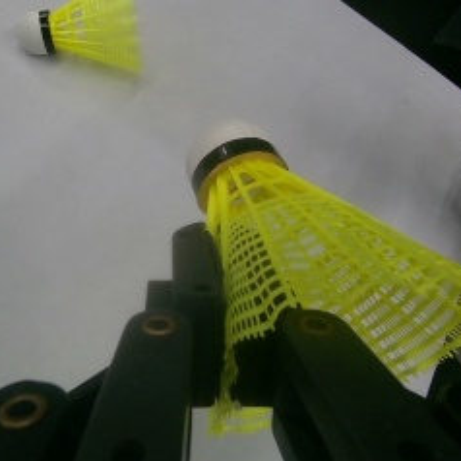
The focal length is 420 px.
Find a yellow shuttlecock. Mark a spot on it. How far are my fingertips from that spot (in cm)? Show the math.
Where the fingertips would meet: at (211, 256), depth ≈ 11.2 cm
Yellow shuttlecock: at (88, 30), depth ≈ 27.0 cm
Ahead = object depth - fingertip depth = 27.0 - 11.2 = 15.8 cm
Right of the fingertips ≈ -6.4 cm
Down from the fingertips ≈ -13.7 cm
Total distance = √(ahead² + right² + down²) = √(15.8² + (-6.4)² + (-13.7)²) = 21.9 cm
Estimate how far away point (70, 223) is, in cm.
23.7
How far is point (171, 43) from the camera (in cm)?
33.4
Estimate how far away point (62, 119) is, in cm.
26.8
